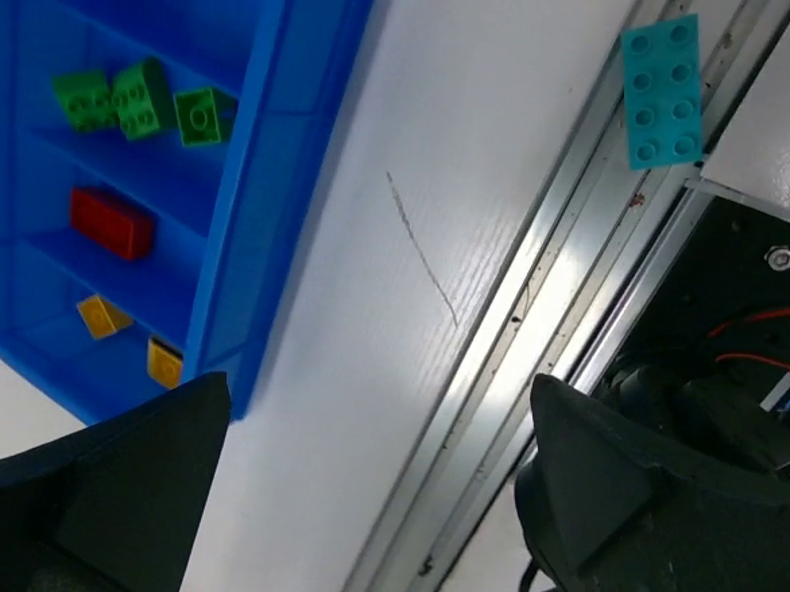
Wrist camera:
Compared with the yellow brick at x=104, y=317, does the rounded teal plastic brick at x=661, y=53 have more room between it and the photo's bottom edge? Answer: Yes
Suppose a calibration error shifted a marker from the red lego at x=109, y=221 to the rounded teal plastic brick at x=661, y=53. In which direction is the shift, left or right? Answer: Right
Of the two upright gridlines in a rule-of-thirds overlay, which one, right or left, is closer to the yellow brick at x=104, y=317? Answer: Left
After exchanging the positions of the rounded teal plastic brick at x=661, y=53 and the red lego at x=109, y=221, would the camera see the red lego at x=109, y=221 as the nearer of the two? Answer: Yes
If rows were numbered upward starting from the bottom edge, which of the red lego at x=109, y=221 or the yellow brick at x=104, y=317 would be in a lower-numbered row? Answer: The yellow brick
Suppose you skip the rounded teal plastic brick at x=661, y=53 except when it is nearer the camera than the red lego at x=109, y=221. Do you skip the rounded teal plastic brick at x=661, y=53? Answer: No
